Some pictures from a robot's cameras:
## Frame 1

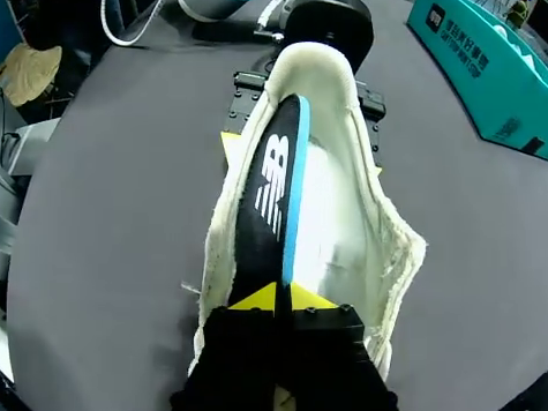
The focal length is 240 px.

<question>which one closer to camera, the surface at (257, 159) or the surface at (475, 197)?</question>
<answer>The surface at (257, 159).</answer>
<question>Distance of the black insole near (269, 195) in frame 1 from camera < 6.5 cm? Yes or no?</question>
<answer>No.</answer>
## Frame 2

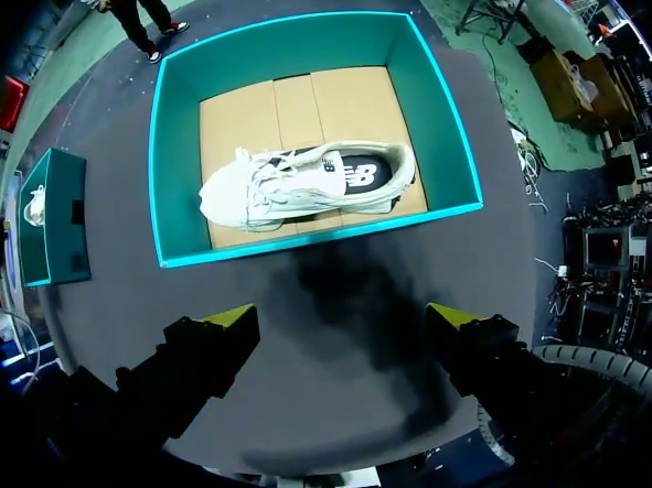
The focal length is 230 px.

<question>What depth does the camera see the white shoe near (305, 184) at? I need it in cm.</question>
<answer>25.7 cm.</answer>
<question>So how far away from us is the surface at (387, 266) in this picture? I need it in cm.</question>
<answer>36.0 cm.</answer>
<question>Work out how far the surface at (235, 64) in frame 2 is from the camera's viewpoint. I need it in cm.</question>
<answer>26.4 cm.</answer>
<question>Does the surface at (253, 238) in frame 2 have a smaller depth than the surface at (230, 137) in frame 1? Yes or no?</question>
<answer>No.</answer>
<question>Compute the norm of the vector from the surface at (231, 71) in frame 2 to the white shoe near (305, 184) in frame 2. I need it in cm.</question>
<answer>24.5 cm.</answer>
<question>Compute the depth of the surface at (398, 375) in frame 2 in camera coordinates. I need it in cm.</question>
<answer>37.1 cm.</answer>
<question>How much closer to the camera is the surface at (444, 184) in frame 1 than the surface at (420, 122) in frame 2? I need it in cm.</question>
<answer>7.4 cm.</answer>
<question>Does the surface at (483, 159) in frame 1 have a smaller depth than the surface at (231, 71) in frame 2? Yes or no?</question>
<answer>Yes.</answer>
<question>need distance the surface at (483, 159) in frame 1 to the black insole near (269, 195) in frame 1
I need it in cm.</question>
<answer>31.5 cm.</answer>
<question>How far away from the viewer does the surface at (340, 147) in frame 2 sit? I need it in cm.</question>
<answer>25.8 cm.</answer>
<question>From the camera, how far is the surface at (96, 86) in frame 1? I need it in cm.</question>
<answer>26.4 cm.</answer>
